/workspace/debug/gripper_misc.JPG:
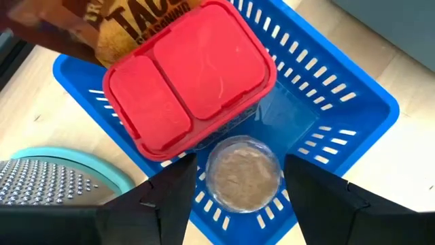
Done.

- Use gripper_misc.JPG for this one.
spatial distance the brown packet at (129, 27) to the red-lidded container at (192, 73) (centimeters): 3.6
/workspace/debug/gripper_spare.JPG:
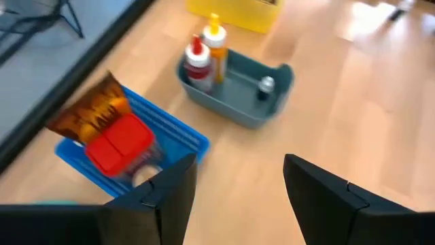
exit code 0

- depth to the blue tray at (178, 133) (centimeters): 29.8
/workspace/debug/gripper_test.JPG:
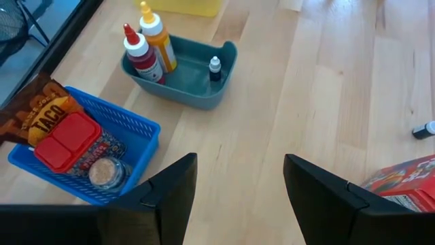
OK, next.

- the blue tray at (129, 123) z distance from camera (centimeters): 30.2
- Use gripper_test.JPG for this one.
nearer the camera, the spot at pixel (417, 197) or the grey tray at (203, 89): spot at pixel (417, 197)
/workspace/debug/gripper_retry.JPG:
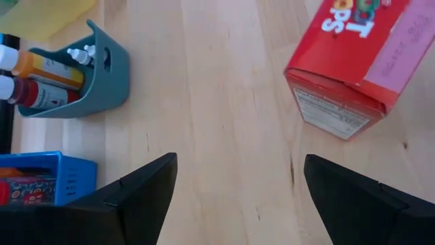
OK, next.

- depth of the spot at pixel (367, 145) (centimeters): 18.0
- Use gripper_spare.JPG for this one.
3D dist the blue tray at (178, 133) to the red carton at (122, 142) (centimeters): 7.9
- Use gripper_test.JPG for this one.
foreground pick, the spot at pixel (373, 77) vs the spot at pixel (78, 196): spot at pixel (78, 196)
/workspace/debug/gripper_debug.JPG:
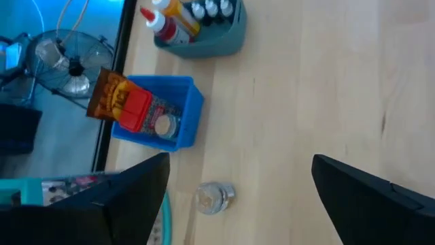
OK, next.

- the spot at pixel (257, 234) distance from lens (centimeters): 29.6
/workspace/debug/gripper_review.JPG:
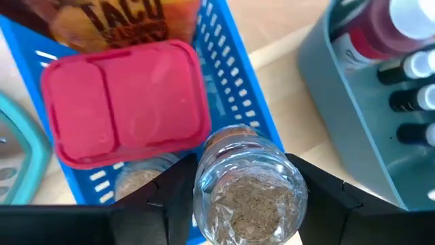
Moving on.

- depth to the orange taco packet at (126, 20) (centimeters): 9.8
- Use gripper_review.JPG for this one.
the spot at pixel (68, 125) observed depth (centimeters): 8.9
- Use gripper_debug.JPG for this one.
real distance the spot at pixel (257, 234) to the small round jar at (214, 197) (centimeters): 8.0
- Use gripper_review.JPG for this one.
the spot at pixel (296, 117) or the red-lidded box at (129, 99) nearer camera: red-lidded box at (129, 99)
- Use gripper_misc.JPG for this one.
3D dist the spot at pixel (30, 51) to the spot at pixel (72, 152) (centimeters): 9.8
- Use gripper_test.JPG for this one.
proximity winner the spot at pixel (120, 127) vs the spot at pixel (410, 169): spot at pixel (410, 169)
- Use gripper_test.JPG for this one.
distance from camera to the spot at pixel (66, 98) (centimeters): 26.1
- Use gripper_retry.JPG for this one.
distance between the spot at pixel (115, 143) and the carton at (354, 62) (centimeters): 28.8
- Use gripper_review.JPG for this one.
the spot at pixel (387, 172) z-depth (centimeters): 12.8
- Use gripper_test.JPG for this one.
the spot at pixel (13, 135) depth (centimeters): 22.9
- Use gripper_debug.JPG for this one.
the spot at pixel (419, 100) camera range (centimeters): 24.4
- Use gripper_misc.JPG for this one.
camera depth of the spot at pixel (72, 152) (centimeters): 17.4
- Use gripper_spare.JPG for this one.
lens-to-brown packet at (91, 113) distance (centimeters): 23.4
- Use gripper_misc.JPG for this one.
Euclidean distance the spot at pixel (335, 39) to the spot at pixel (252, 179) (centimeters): 13.1
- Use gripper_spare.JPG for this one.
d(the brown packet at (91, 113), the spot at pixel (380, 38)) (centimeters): 51.3
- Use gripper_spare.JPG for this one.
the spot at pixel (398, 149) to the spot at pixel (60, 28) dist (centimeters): 186.3
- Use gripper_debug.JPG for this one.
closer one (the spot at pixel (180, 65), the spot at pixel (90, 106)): spot at pixel (90, 106)
